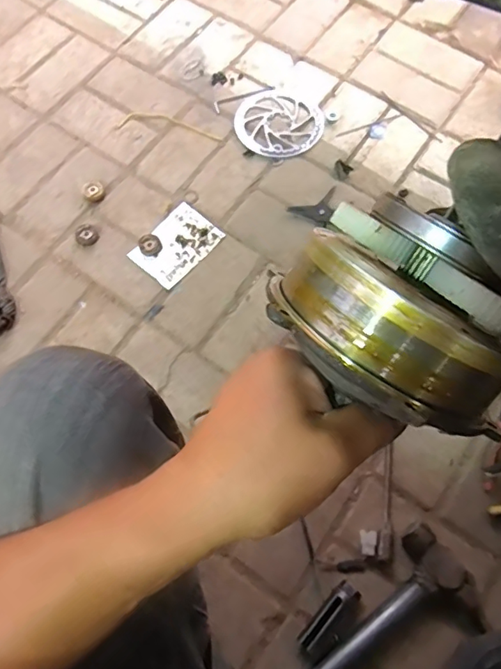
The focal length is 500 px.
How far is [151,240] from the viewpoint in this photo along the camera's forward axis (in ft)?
2.607

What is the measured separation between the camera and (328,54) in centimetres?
96.1

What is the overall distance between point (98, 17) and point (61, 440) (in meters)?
1.000

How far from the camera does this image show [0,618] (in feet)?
0.692

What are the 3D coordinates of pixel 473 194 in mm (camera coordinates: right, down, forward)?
(74, -46, 167)

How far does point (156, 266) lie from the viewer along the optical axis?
78.7 centimetres

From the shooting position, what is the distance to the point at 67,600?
211 millimetres

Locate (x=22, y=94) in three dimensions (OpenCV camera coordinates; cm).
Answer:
(-41.6, -43.8, 90.9)

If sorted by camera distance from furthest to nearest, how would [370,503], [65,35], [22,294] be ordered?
[65,35], [22,294], [370,503]

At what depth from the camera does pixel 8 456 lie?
259mm

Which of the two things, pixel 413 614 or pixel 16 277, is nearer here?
pixel 413 614

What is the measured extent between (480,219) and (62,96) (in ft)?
3.076

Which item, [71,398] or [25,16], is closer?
[71,398]

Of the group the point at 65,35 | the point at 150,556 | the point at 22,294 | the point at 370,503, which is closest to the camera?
the point at 150,556

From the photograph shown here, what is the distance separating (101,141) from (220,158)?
8.29 inches

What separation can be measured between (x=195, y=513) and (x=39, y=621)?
8.1 centimetres

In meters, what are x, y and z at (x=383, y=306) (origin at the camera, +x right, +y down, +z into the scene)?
(0.052, -0.011, 0.199)

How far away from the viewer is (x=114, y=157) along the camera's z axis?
86.4cm

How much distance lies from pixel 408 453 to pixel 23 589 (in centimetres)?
56.7

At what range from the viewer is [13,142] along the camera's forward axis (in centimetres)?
86.9

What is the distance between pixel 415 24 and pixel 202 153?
0.511 m

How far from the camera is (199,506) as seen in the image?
206 mm
